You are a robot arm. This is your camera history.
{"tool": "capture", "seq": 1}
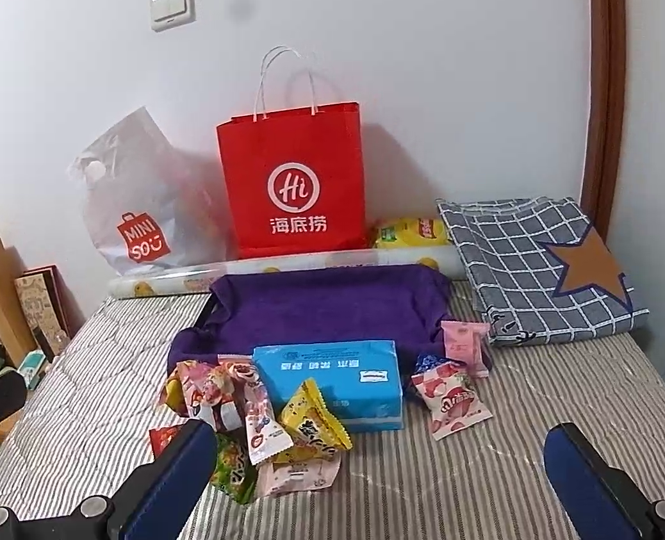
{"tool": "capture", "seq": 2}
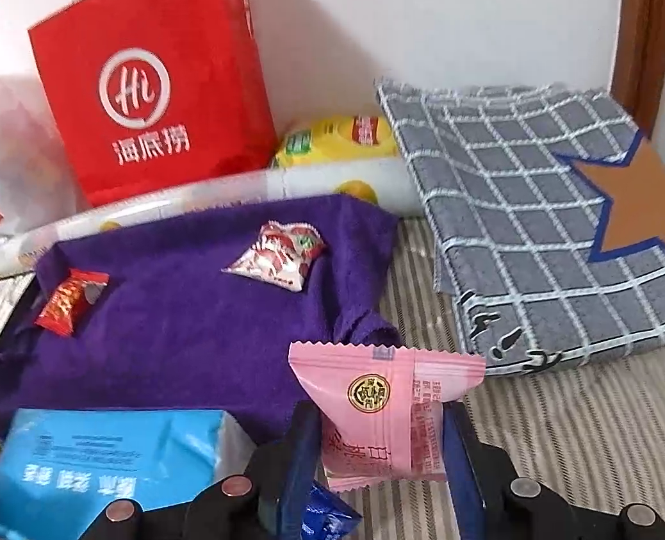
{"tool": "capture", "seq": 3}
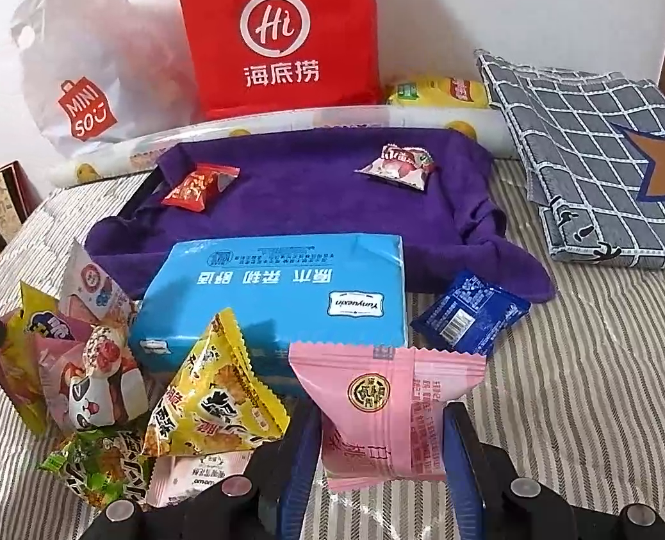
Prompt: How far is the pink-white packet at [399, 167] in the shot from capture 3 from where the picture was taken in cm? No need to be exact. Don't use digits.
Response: thirty-seven centimetres

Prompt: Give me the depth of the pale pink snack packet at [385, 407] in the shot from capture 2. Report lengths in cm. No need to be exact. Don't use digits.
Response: ten centimetres

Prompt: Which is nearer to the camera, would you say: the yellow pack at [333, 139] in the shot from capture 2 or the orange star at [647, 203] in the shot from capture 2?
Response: the orange star

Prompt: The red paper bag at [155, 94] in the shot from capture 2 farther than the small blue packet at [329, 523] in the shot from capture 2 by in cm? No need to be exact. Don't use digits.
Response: eighteen centimetres

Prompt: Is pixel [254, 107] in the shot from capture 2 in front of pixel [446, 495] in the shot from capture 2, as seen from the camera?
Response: nope

